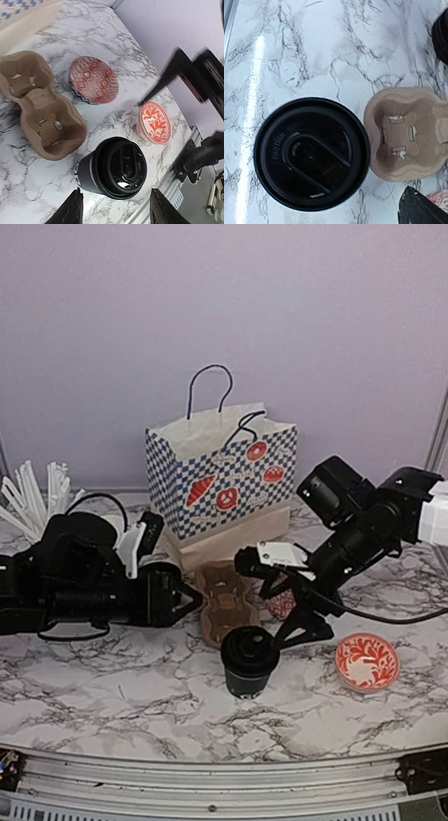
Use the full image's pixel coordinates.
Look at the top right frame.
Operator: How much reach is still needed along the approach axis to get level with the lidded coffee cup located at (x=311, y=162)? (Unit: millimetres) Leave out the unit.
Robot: 52
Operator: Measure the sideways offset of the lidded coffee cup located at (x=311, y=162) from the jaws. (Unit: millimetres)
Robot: 4 to the right
